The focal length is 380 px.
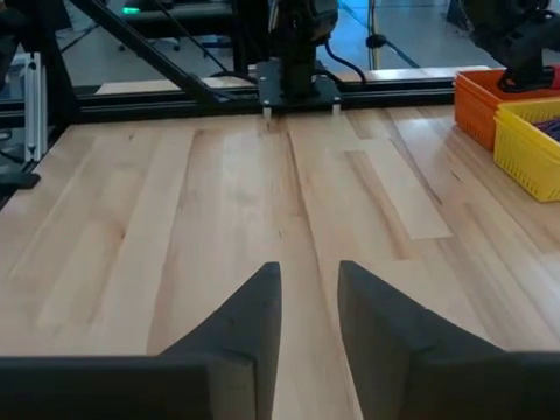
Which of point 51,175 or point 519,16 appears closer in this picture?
point 519,16

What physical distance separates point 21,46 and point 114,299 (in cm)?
43.1

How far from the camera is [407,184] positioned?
43.4cm

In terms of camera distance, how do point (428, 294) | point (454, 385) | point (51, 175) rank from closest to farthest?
point (454, 385)
point (428, 294)
point (51, 175)

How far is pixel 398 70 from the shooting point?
28.65 inches

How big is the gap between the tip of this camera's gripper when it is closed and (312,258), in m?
0.24

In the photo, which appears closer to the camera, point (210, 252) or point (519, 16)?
point (210, 252)

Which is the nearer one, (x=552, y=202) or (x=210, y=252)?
(x=210, y=252)

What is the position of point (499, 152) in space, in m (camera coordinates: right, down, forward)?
(0.260, -0.068, 0.448)

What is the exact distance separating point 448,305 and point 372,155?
238 millimetres

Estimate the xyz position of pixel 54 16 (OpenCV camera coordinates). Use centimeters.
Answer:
(-30.4, -26.0, 50.3)

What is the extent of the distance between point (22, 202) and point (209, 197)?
210 millimetres

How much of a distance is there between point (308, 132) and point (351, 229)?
21.5cm

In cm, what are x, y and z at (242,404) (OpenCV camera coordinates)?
(-0.5, 2.4, 4.6)

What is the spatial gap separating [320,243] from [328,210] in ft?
0.17

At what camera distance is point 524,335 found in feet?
0.91

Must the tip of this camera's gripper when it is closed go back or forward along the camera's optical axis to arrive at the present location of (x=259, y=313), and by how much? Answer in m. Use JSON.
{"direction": "back", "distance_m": 0.037}

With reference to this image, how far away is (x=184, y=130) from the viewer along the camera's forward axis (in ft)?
1.83

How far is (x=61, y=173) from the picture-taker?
1.530 feet

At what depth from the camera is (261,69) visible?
26.59 inches

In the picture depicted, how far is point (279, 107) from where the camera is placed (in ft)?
1.89

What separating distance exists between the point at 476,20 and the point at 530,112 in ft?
0.40

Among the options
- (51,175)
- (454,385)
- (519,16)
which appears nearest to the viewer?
(454,385)

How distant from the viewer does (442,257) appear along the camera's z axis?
342mm

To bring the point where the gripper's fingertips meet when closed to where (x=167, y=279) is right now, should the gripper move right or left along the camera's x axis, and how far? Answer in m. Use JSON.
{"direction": "left", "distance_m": 0.107}

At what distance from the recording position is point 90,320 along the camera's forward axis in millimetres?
292

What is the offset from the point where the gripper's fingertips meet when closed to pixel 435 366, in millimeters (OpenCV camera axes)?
(14, 4, -53)
